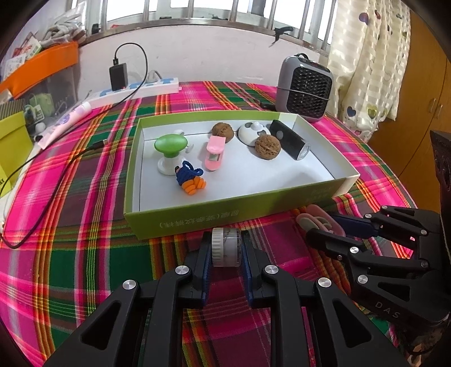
(1) Suppose the pink clip is pushed on its left side, camera view. Does it slide toward the power strip?
Solution: no
(2) After rotating the image a quarter turn to the right, would the power strip sit below or above the white round gadget?
Solution: above
